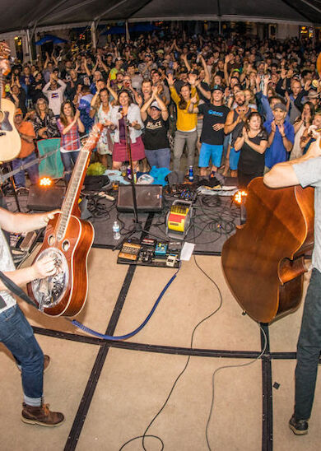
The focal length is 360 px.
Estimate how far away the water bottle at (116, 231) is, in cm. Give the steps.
Opposite edges: (115, 220), (117, 240)
Real size ≈ 26.8 cm
Size in pixels = sqrt((117 - 115)^2 + (240 - 220)^2) = 20 px
Distance = focal length * real size / size in pixels = 360 * 26.8 / 20 = 482.4 cm
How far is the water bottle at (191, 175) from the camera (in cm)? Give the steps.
Opposite edges: (191, 166), (191, 182)
Real size ≈ 26.4 cm
Size in pixels = 182 - 166 = 16 px
Distance = focal length * real size / size in pixels = 360 * 26.4 / 16 = 594.0 cm
